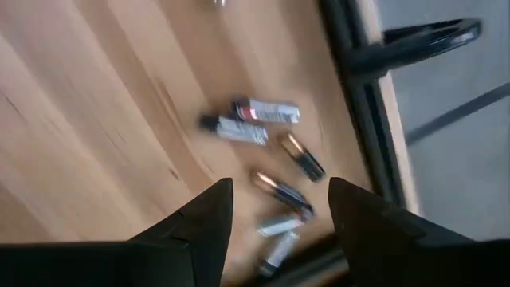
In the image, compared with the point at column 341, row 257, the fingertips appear higher.
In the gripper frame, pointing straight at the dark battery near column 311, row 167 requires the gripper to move down.
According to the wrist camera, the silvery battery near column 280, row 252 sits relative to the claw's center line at 110 millimetres down.
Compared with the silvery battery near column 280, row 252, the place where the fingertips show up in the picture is higher.
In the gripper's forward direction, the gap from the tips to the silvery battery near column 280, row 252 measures 80 millimetres.
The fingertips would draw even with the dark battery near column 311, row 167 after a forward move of 88 millimetres.
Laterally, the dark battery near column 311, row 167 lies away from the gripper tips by 30 millimetres to the right.
